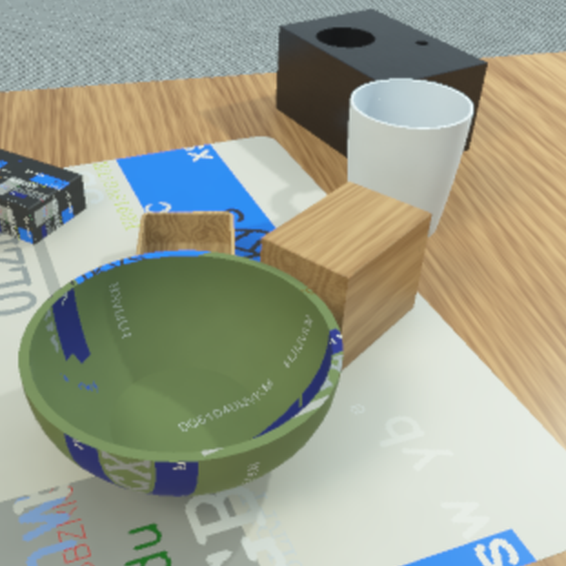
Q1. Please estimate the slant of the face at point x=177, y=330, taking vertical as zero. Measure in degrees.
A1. 46 deg

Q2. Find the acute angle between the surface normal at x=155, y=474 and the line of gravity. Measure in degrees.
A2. 84 deg

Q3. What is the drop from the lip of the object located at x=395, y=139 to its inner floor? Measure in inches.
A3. 3.1 inches

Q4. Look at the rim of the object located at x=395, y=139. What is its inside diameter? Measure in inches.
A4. 2.7 inches

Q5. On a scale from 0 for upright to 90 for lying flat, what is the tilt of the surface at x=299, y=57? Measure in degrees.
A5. 0 deg

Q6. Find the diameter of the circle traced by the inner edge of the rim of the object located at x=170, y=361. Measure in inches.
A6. 5.0 inches

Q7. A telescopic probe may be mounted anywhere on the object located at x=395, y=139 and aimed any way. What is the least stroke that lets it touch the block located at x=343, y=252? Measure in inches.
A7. 1.5 inches

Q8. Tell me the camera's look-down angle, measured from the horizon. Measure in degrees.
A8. 36 deg

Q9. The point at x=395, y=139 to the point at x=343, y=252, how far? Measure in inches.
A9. 4.2 inches

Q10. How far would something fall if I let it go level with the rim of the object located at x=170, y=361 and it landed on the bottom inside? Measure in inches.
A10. 1.9 inches

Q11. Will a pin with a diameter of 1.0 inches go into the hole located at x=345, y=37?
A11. Yes

